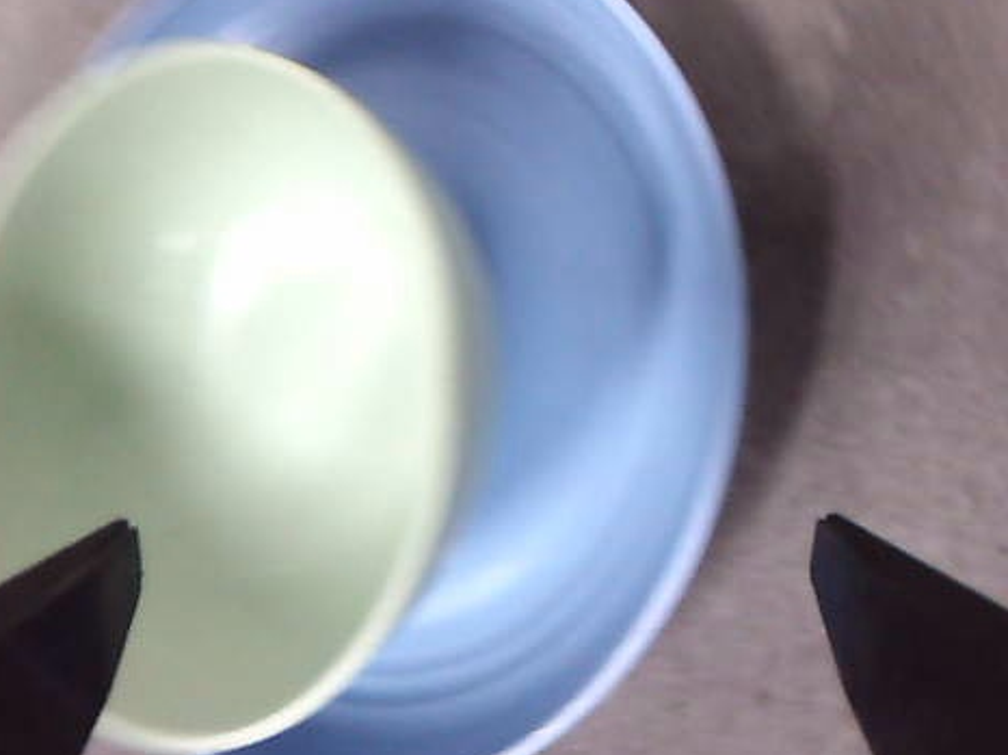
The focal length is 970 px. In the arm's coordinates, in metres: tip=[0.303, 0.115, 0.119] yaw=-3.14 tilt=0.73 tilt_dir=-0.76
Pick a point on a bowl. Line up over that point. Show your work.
Bowl: at (195, 381)
Spot straight below the gripper: (684, 509)
Error right in the picture ≈ -0.131 m
Error up in the picture ≈ 0.025 m
Picture right, in the arm's axes = (cos(yaw), sin(yaw)) = (cos(-3.14), sin(-3.14)) = (-1.000, -0.002)
Picture up, in the arm's axes = (-sin(yaw), cos(yaw)) = (0.002, -1.000)
Move = error right × picture right + error up × picture up = -0.131 × (-1.000, -0.002) + 0.025 × (0.002, -1.000) = (0.131, -0.025) m
Target = tip + move = (0.303, 0.115) + (0.131, -0.025) = (0.434, 0.090) m
Length of the move = √(0.131² + (-0.025)²) = 0.133 m
Already lined up (within 0.02 m)? 0.133 ≥ 0.02, so no
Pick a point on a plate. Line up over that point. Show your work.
Plate: at (611, 340)
Spot straight below the gripper: (684, 509)
Error right in the picture ≈ -0.021 m
Error up in the picture ≈ 0.034 m
Picture right, in the arm's axes = (cos(yaw), sin(yaw)) = (cos(-3.14), sin(-3.14)) = (-1.000, -0.002)
Picture up, in the arm's axes = (-sin(yaw), cos(yaw)) = (0.002, -1.000)
Move = error right × picture right + error up × picture up = -0.021 × (-1.000, -0.002) + 0.034 × (0.002, -1.000) = (0.021, -0.034) m
Target = tip + move = (0.303, 0.115) + (0.021, -0.034) = (0.324, 0.081) m
Length of the move = √(0.021² + (-0.034)²) = 0.040 m
Already lined up (within 0.02 m)? 0.040 ≥ 0.02, so no
